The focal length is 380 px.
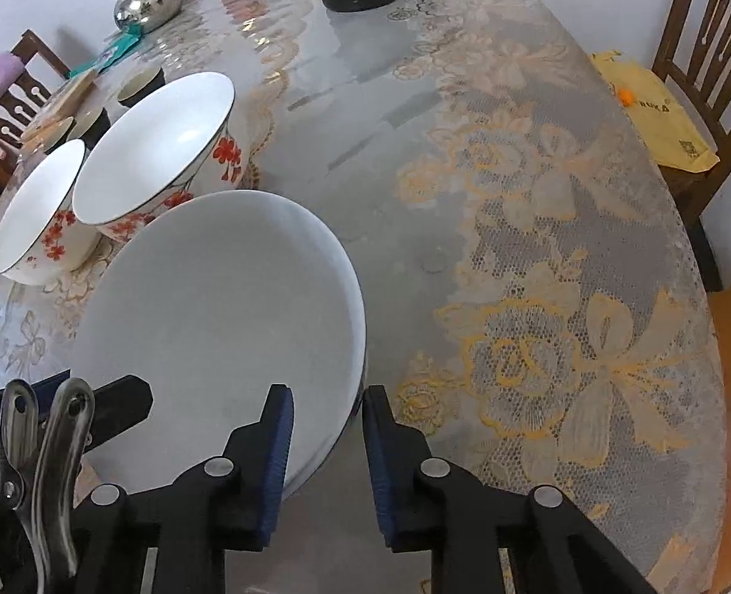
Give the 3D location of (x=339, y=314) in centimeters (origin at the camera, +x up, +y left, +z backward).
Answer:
(-0.6, 0.9, -12.9)

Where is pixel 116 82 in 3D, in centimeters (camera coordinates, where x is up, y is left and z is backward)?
(33.0, 36.6, -40.6)

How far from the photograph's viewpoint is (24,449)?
62 mm

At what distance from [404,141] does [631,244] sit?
5.74 inches

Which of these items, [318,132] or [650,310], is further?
[318,132]

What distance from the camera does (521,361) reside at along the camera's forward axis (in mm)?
152

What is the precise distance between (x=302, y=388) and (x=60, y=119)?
0.58 m

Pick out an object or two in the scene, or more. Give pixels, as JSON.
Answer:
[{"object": "yellow bag", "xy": [652, 115]}]

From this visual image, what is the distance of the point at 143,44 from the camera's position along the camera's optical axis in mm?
462

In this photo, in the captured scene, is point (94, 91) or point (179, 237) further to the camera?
point (94, 91)

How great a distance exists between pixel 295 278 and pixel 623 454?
161mm

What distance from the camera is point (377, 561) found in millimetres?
127

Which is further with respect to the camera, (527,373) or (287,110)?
(287,110)

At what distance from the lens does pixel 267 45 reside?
1.048 ft

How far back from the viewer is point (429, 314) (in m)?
0.17

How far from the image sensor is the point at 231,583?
0.426 feet

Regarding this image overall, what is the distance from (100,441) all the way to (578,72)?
0.36 m

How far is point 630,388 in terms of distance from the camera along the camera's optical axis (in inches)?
5.30
